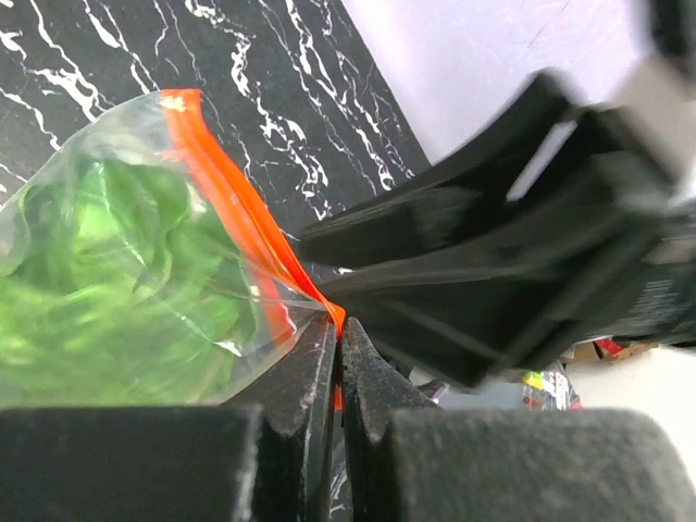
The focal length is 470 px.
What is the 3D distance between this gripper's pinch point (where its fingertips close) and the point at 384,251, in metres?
0.059

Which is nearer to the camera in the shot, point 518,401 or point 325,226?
point 325,226

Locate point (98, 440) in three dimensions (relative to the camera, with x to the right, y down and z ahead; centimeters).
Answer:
(-1.7, 1.3, 3.2)

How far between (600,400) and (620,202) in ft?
9.941

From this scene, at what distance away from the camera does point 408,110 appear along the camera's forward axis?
0.675m

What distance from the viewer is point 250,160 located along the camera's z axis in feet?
1.444

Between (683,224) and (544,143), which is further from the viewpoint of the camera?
(544,143)

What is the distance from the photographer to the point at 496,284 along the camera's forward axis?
0.511 ft

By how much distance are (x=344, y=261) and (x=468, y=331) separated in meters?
0.062

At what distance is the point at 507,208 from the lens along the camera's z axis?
187mm

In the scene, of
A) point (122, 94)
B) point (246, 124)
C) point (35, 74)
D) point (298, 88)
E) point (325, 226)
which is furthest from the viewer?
point (298, 88)

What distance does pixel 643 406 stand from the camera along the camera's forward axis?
7.950 feet

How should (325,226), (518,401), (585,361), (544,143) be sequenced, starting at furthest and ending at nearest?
(585,361)
(518,401)
(325,226)
(544,143)

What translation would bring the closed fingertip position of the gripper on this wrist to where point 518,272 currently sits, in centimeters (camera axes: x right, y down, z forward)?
(5.5, -1.7, -0.5)

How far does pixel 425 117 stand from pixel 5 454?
0.706 meters

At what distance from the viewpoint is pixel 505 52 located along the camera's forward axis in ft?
1.972

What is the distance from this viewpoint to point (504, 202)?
0.608 ft

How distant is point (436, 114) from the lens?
0.686 meters

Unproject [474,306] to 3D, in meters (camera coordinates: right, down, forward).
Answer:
(0.044, 0.016, 0.162)

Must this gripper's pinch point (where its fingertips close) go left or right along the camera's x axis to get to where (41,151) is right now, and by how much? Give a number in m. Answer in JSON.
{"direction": "left", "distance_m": 0.198}

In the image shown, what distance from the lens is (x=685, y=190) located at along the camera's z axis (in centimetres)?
12.5

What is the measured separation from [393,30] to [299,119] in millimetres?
244

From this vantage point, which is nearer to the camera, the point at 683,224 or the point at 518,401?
the point at 683,224

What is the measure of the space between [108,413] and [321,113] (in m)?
0.527

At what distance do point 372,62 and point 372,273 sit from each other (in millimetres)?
542

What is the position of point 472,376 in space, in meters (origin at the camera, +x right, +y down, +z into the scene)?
(0.048, 0.044, 0.179)

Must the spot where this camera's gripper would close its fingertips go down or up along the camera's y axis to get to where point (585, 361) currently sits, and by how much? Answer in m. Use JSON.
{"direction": "down", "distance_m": 0.616}
